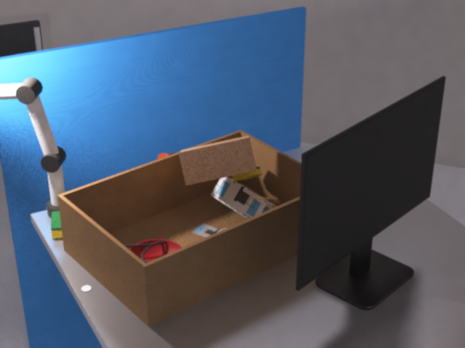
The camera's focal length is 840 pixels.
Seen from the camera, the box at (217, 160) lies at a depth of 2.2 meters.
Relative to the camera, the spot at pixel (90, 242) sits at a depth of 2.1 meters.
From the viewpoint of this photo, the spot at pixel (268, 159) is 2.4 meters away.
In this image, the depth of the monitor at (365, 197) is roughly 2.0 meters.
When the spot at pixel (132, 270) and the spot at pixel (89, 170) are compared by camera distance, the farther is the spot at pixel (89, 170).
